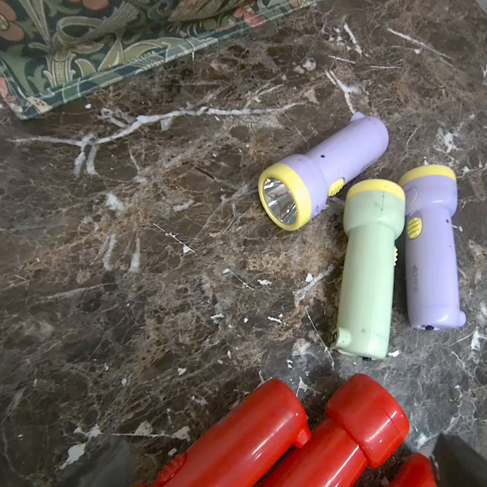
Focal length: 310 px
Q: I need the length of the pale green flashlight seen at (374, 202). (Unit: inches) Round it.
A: At its longest, the pale green flashlight seen at (374, 202) measures roughly 5 inches.
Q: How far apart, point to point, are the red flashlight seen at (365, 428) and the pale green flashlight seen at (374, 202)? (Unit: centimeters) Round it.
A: The red flashlight seen at (365, 428) and the pale green flashlight seen at (374, 202) sit about 14 centimeters from each other.
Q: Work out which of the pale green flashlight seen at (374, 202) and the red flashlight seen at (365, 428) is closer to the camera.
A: Checking the pale green flashlight seen at (374, 202) against the red flashlight seen at (365, 428), the one with less depth is the red flashlight.
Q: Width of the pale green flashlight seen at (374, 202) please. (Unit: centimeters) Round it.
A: Side to side, the width of the pale green flashlight seen at (374, 202) is about 4 centimeters.
